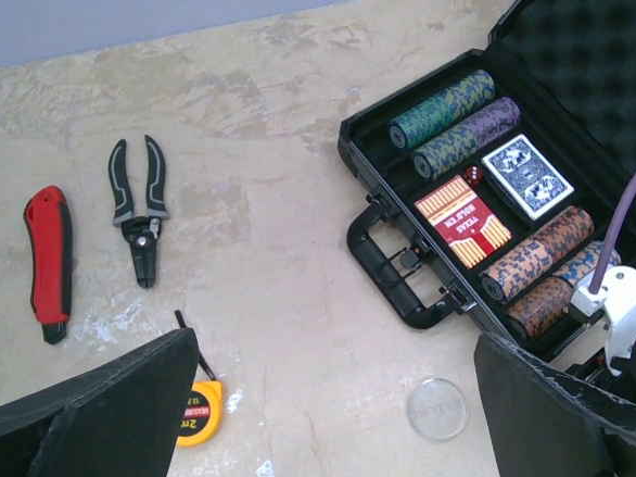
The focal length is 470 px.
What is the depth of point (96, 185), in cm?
50.8
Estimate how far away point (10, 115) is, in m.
0.526
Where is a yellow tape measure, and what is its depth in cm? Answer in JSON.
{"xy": [201, 421], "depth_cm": 42.0}
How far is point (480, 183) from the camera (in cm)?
53.9
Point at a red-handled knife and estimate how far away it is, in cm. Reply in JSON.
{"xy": [47, 217], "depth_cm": 46.8}
